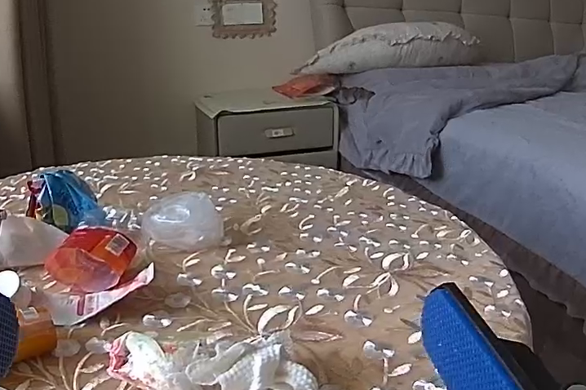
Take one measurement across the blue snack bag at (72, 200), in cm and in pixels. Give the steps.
Physical size ≈ 7.4 cm
Opposite edges: (30, 199), (97, 201)
Size in the image = √((97 - 30)² + (201 - 199)²) = 67 px
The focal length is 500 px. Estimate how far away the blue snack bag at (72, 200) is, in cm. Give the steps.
Depth = focal length · physical size / size in the image = 500 · 7.4 / 67 = 55.2 cm
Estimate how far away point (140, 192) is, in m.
0.702
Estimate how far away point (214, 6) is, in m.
1.974
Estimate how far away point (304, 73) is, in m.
1.812
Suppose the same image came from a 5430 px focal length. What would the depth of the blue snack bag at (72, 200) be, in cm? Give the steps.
Depth = focal length · physical size / size in the image = 5430 · 7.4 / 67 = 599.7 cm
